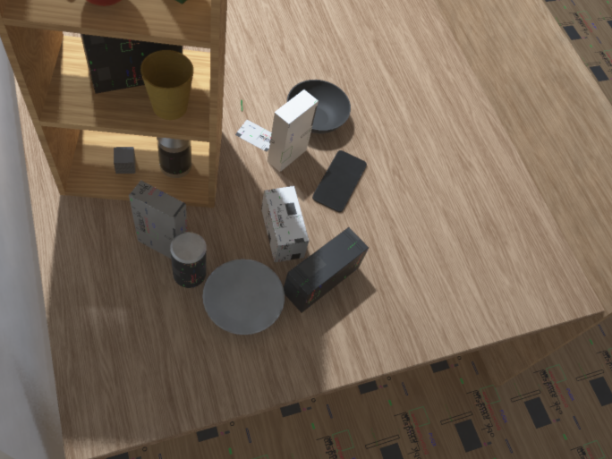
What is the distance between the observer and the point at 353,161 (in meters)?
1.446

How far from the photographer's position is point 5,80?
1529 mm

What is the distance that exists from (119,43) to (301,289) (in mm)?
543

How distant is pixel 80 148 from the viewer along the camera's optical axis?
135.1 cm

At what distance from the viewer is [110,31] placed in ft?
2.985

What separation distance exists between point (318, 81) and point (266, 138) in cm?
19.2

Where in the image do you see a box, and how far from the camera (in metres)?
[157,216], 1.141 metres

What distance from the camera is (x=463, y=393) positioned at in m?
1.857

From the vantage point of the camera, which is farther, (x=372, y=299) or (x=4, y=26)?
(x=372, y=299)

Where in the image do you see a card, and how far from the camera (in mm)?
(255,135), 1450 mm

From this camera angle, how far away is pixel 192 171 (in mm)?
1365

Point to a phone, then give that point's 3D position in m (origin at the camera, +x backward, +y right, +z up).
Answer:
(339,181), at (-1.413, 0.076, 0.110)

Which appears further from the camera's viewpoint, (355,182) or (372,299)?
(355,182)

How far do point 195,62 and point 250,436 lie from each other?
3.367ft

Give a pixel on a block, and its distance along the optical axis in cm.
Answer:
(124, 160), 130.5 cm

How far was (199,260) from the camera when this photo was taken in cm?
115.4

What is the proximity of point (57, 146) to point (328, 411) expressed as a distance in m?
1.038

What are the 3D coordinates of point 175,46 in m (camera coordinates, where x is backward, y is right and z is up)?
(-1.109, -0.232, 0.325)

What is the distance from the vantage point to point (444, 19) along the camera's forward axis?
1.739 metres

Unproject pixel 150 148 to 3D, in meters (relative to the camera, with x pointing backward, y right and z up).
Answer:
(-1.378, -0.343, 0.180)

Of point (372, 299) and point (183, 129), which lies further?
point (372, 299)
